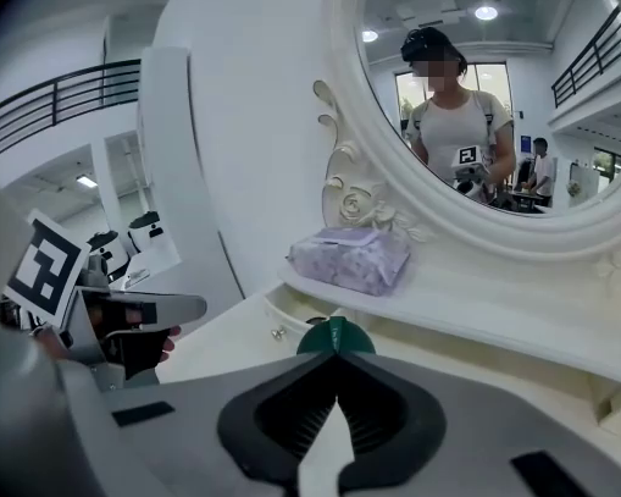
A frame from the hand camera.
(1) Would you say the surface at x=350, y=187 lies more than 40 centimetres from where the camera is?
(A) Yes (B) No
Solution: (B)
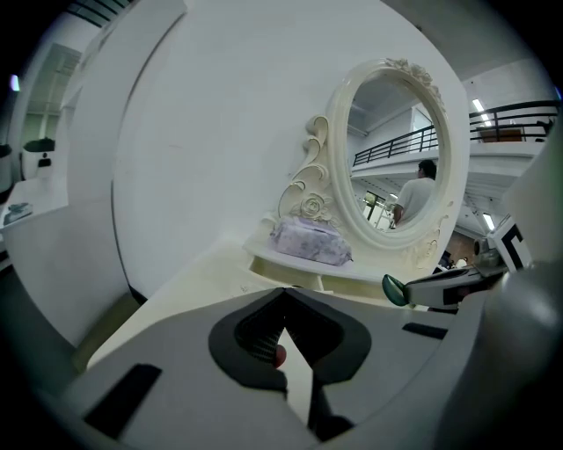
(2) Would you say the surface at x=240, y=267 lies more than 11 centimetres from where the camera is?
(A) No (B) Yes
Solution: (B)
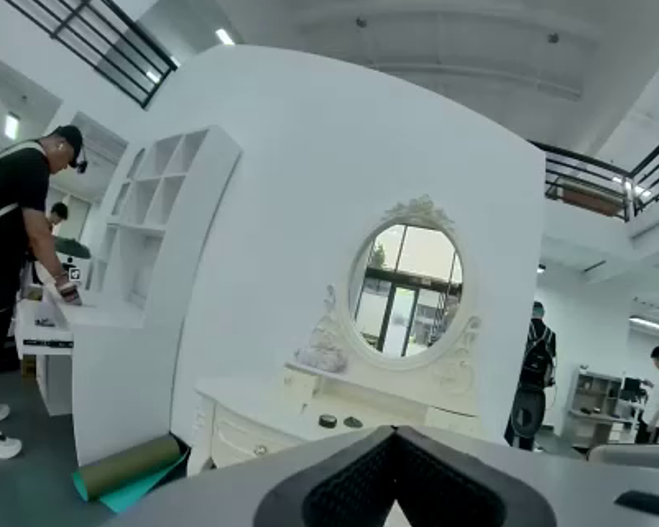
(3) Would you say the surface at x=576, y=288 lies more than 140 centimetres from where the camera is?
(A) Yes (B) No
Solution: (A)
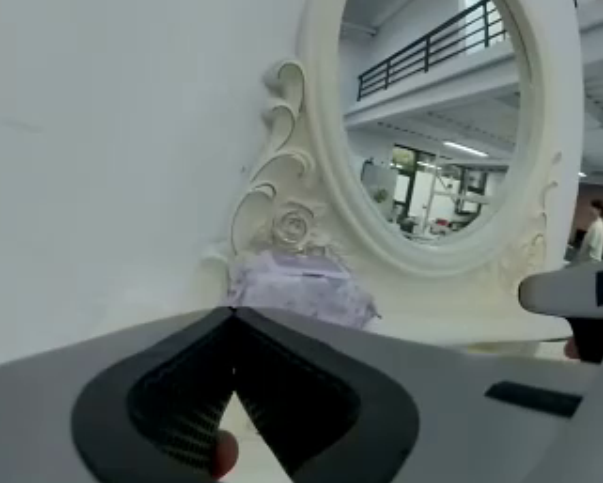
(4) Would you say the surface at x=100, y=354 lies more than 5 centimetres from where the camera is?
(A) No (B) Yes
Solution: (B)
